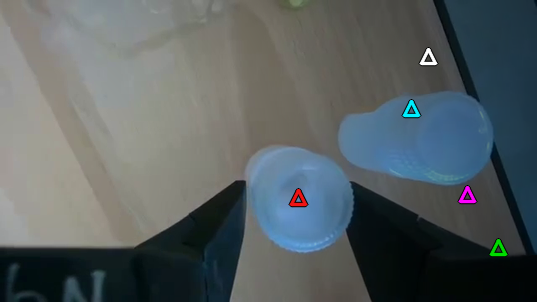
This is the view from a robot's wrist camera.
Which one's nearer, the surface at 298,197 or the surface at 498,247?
the surface at 298,197
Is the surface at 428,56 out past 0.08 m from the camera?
yes
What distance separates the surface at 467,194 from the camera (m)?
0.15 m
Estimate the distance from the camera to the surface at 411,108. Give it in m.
0.09 m
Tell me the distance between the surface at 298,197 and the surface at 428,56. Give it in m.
0.12 m
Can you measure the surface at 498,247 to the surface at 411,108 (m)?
0.12 m
